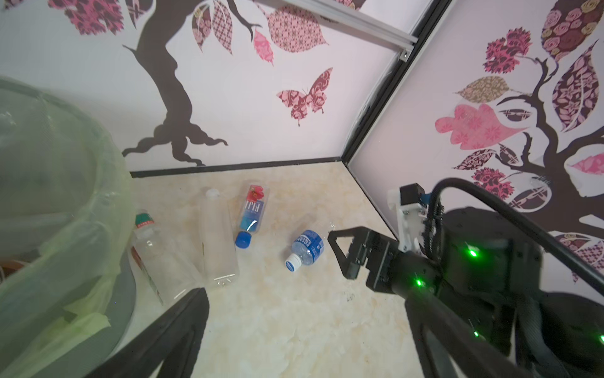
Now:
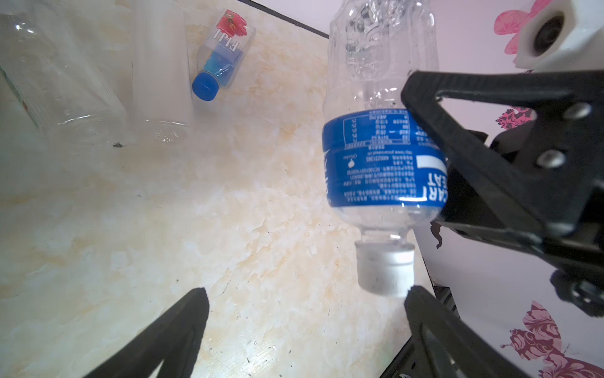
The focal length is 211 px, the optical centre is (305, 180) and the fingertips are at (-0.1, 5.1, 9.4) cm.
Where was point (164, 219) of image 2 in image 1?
[225, 346]
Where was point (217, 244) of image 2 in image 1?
[262, 359]
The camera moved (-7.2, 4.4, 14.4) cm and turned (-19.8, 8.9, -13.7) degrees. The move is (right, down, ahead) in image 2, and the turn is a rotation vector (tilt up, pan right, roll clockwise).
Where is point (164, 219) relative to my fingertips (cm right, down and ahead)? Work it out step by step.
Same point in image 1: (225, 346)
Lens distortion: small, but non-square pixels can throw off triangulation
Depth ≈ 24.7 cm
Right of the camera ≈ -16.5 cm
Down from the camera ≈ 4.3 cm
Offset = (right, down, depth) - fingertips = (-16.5, 4.3, 24.7) - (-0.1, 5.1, 9.4) = (-16.4, -0.8, 15.3) cm
Would the fingertips close on that exact spot? no
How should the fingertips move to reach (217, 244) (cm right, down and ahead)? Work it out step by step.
Same point in image 1: (262, 359)
Lens distortion: small
Without the rotation = (262, 359) rotated by (19.8, -8.9, 13.7) degrees = (210, 249)
Shift in x = 210 - 217 = -7 px, too small to triangulate
Depth ≈ 27.2 cm
Right of the camera ≈ -11.4 cm
Down from the camera ≈ 7.8 cm
Offset = (right, down, depth) - fingertips = (-11.4, 7.8, 27.2) - (-0.1, 5.1, 9.4) = (-11.3, 2.7, 17.8) cm
Would the fingertips close on that exact spot? no
